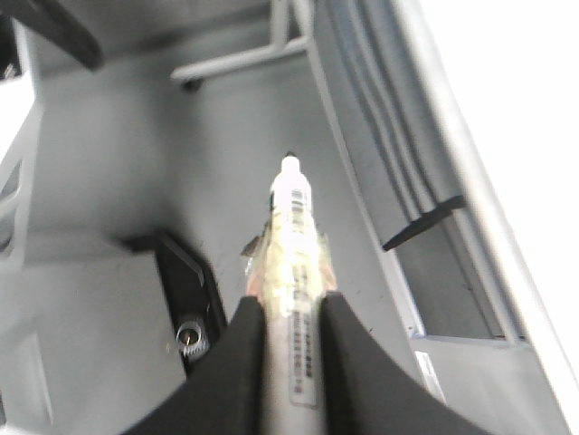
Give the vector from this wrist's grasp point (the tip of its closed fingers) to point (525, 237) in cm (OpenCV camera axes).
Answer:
(15.3, -1.2, 17.9)

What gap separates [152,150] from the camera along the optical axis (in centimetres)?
123.2

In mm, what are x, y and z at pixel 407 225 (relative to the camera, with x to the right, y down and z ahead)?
(139, 21, 538)

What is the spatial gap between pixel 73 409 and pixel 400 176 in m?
0.49

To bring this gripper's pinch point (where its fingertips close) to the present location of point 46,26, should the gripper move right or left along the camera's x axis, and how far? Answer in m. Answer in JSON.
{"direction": "left", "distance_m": 0.070}

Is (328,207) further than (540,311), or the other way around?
(328,207)

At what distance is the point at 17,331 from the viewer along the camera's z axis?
1.467 ft

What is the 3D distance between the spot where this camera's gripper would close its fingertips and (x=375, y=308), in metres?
1.04

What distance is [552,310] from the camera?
289mm

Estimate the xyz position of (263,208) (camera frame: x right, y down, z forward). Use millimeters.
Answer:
(-79, 2, 1184)

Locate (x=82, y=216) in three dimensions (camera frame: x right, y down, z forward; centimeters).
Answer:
(-56.0, 2.2, 118.7)

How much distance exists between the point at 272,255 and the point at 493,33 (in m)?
0.26

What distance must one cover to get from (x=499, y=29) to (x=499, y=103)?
48 mm

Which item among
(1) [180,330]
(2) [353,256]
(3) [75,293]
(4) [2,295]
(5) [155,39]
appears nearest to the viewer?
(4) [2,295]

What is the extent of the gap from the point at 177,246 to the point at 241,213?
196 millimetres

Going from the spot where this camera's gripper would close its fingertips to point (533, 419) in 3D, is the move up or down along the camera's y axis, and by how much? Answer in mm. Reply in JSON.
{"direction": "down", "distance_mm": 166}

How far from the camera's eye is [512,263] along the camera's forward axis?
0.30 m

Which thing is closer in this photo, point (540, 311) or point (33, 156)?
point (540, 311)

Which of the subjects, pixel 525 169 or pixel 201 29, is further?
pixel 201 29

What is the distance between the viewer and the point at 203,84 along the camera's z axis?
127.2cm

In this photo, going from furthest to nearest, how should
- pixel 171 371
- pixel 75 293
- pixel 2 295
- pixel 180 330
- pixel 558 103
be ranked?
pixel 180 330
pixel 171 371
pixel 75 293
pixel 2 295
pixel 558 103

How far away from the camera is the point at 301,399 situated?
8.6cm

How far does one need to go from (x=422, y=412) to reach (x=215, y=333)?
98.5 cm

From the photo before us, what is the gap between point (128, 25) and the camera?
1.18 m

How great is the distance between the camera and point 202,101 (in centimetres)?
126.1

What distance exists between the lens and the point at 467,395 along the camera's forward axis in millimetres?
567

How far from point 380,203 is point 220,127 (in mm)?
738
